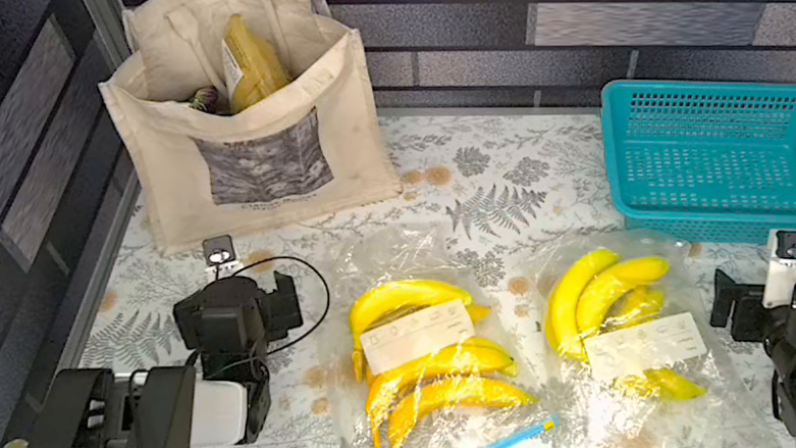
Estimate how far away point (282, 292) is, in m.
0.904
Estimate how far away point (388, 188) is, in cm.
111.7
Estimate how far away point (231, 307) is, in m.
0.735
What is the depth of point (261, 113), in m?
0.849
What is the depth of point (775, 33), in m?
1.164
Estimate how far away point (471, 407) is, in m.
0.883
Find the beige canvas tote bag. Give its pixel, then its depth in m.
(251, 107), 0.846 m
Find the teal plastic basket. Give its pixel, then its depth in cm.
(693, 163), 117.0 cm
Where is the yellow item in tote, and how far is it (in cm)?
(263, 68), 95.7 cm
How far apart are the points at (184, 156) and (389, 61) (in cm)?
39.7
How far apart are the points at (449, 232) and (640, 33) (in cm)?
43.5
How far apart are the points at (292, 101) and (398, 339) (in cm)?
31.2
